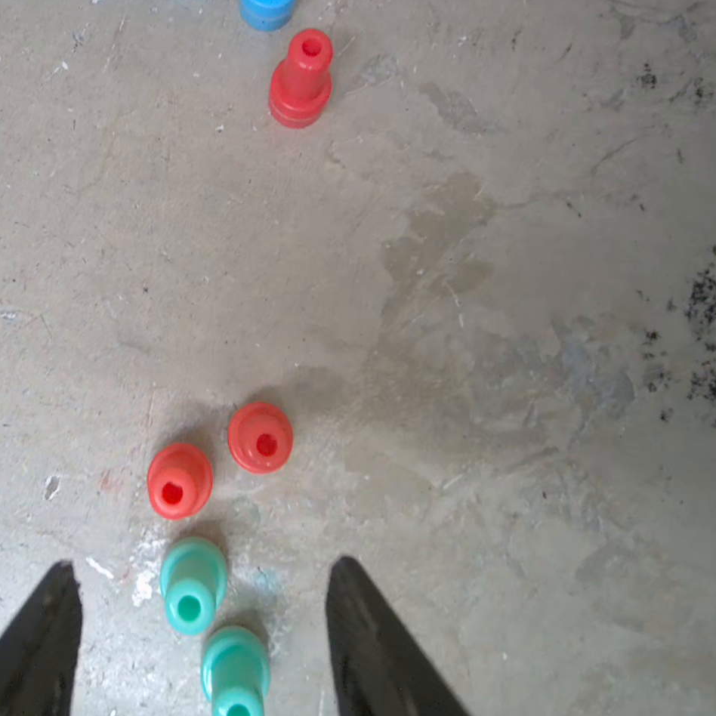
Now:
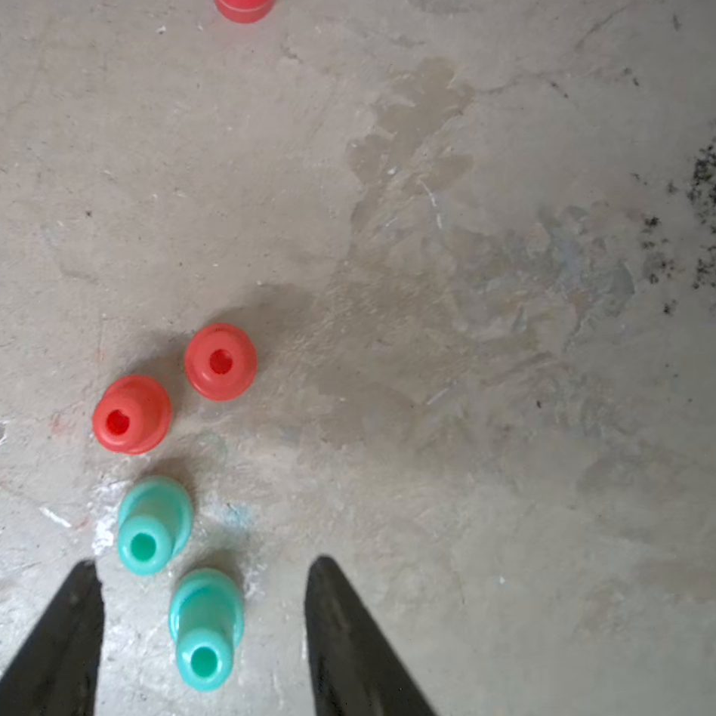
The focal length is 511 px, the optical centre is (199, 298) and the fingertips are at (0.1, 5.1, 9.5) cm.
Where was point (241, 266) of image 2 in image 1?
[280, 348]
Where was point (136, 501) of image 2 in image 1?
[178, 561]
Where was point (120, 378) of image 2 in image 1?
[167, 444]
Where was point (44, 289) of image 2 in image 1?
[101, 356]
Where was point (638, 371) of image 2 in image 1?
[635, 471]
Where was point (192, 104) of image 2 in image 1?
[244, 198]
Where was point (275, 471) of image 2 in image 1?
[302, 540]
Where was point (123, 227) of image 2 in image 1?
[176, 305]
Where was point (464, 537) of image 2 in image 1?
[472, 613]
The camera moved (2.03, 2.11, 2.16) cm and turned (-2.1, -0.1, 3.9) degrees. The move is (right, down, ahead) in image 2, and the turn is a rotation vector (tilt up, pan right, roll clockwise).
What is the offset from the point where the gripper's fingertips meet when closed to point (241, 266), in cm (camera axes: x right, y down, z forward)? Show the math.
Same point in image 1: (280, 348)
Lens distortion: small, but non-square pixels can throw off triangulation
Depth by eye ≈ 19.9 cm
Right of the camera = (x − centre x) × depth / focal length = (241 − 199) × 19.9 / 511 = 1.6 cm
Down from the camera = (y − centre y) × depth / focal length = (266 − 298) × 19.9 / 511 = -1.2 cm
Offset = (right, down, depth) − fingertips = (1.6, -1.2, 19.9) − (0.1, 5.1, 9.5) = (1.5, -6.3, 10.4) cm
Between the fingers? no
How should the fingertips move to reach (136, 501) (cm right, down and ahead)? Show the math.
Same point in image 1: (178, 561)
Lens distortion: small
Without the rotation = (178, 561) rotated by (2.1, 0.1, -3.9) degrees = (196, 539)
Disparity in x = 196 − 136 = 60 px
Pixels from centre = 196 − 199 = -3 px
Depth = (focal length × move right − pixels from centre × move ahead) / disparity = (511 × 2.03 − (-3) × 2.16) / 60 = (1037.33 − (-6.48)) / 60 = 1043.81 / 60 = 17.4 cm
Right of the camera ≈ -2.2 cm
Down from the camera ≈ 6.5 cm
Offset = (right, down, depth) − fingertips = (-2.2, 6.5, 17.4) − (0.1, 5.1, 9.5) = (-2.3, 1.4, 7.9) cm
Between the fingers? no
